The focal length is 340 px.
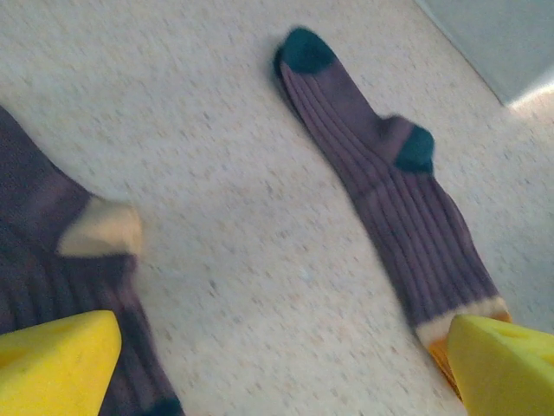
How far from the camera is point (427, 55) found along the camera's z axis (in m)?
0.384

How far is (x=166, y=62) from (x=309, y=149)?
0.150 metres

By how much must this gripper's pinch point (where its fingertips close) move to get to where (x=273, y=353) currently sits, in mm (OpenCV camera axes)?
(-4, 58, 120)

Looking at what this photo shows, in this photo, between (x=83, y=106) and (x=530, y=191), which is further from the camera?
(x=530, y=191)

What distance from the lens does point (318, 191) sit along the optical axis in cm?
27.3

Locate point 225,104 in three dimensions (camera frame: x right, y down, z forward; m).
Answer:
(-0.045, -0.090, 0.293)

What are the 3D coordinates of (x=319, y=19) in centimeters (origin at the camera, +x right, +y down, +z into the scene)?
(4.8, -20.9, 37.3)

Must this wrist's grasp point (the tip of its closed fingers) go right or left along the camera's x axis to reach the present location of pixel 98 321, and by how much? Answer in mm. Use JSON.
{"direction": "left", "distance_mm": 46}

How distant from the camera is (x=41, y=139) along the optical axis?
0.798ft

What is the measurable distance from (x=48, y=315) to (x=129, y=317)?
0.042 m

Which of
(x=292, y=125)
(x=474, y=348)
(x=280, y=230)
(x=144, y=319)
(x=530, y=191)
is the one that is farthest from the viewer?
(x=530, y=191)

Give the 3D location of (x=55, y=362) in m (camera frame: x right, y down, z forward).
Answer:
(-0.046, 0.032, 0.069)

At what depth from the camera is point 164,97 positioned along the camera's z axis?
0.283 meters

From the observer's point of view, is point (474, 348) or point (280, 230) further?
point (280, 230)

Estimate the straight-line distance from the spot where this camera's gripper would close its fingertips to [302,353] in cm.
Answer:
13.8

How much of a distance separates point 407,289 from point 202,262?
0.483 feet

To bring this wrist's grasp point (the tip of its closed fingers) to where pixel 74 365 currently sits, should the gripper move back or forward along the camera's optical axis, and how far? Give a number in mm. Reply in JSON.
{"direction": "back", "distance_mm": 18}

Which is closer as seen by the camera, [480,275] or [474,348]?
[474,348]

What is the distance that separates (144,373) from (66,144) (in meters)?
0.171

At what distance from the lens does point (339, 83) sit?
1.032ft

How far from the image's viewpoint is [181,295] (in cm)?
21.7

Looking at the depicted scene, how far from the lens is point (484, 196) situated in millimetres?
309

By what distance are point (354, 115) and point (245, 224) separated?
14.4cm

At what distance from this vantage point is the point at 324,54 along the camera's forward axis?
0.317 metres

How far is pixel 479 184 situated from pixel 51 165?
14.00 inches

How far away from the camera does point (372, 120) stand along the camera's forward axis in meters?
0.305

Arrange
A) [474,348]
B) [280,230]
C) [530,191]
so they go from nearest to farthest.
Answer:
[474,348] < [280,230] < [530,191]
